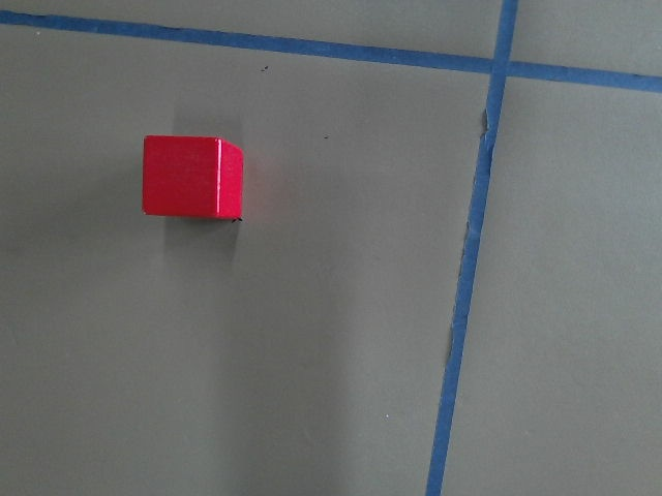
Depth estimate for the surface at (631,402), please. Report lengths in millimeters.
320
Depth estimate for the surface at (196,116), please. Report lengths in millimeters.
341
Depth estimate for the surface at (62,391), please. Report lengths in millimeters.
360
Depth estimate for the surface at (453,140), please. Report lengths in millimeters.
323
Depth estimate for the surface at (375,295), please. Report lengths in millimeters.
334
Depth estimate for the surface at (70,167), please. Report lengths in millimeters.
352
